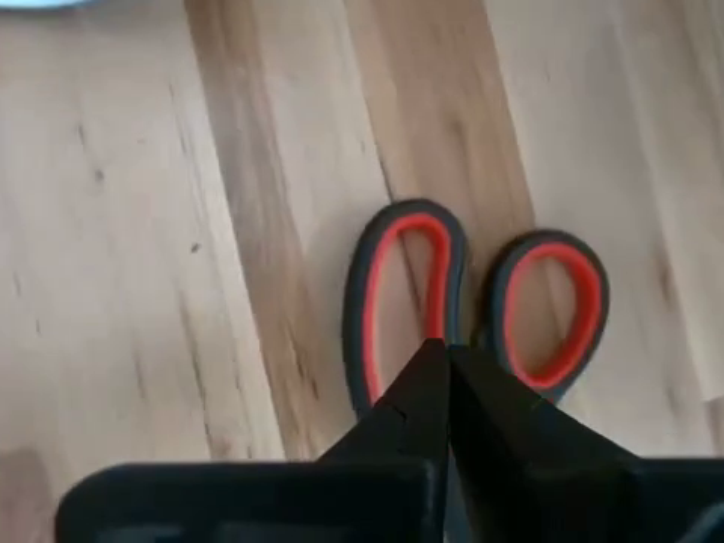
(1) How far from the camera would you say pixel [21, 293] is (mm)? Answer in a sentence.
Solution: The camera is separated from pixel [21, 293] by 126 millimetres.
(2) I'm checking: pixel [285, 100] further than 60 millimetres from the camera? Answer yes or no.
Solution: Yes
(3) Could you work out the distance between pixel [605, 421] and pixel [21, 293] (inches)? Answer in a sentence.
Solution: The straight-line distance between pixel [605, 421] and pixel [21, 293] is 6.3 inches.
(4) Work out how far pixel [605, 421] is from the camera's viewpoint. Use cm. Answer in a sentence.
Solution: From where the picture was taken, pixel [605, 421] is about 13.9 centimetres away.
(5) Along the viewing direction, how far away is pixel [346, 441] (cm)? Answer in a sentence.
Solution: Relative to the camera, pixel [346, 441] sits at a depth of 6.3 centimetres.
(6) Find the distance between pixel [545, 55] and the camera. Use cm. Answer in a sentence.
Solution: The distance from the camera to pixel [545, 55] is 14.2 centimetres.
